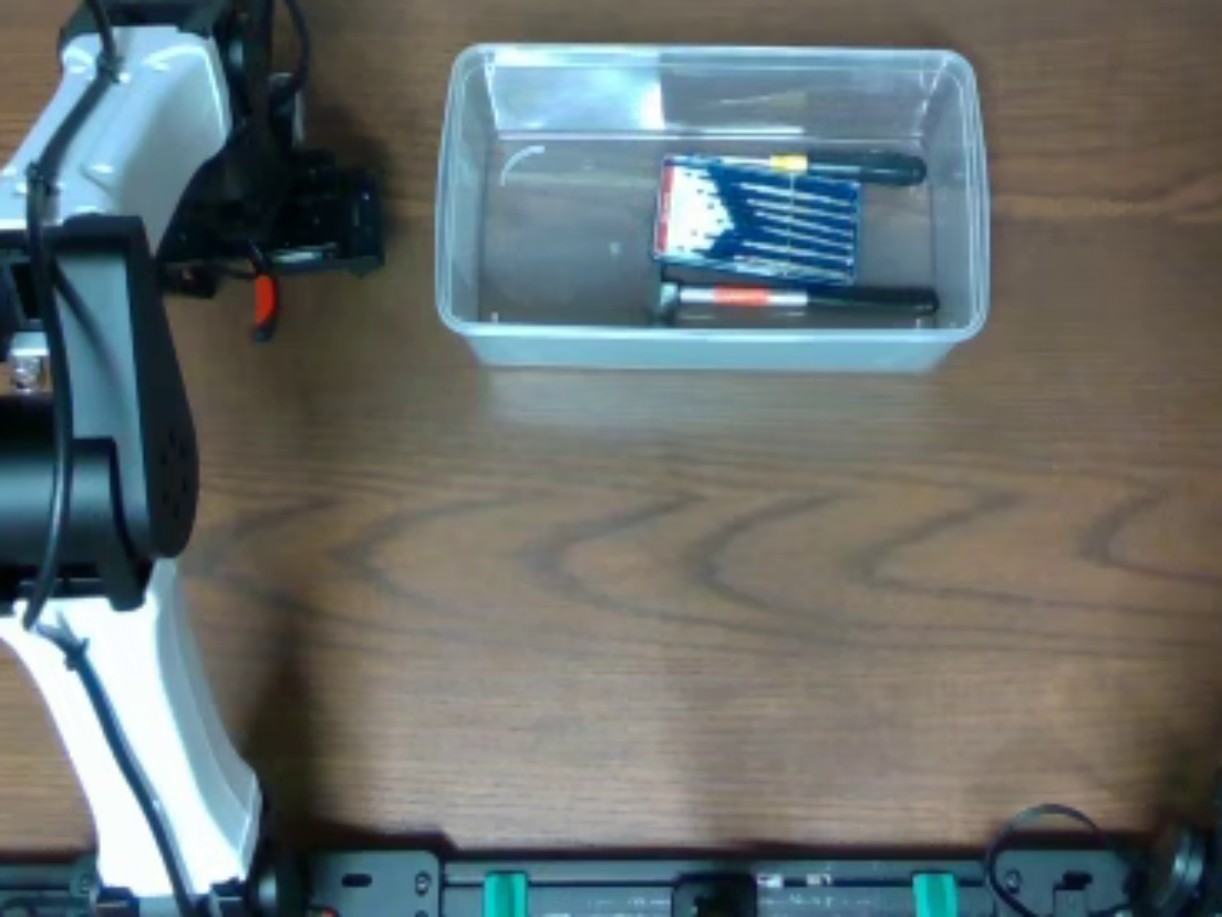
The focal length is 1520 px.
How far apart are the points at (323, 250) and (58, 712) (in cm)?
33.1
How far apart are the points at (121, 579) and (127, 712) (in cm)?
8.4
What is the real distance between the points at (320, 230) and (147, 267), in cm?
32.9
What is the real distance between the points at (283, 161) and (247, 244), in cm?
5.3
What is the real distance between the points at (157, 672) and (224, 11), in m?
0.299
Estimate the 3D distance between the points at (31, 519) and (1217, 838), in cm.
54.0
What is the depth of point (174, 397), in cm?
56.1
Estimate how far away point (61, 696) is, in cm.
58.9
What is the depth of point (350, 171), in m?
0.907
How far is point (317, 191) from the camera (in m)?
0.872
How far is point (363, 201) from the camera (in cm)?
89.2
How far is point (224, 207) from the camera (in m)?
0.819
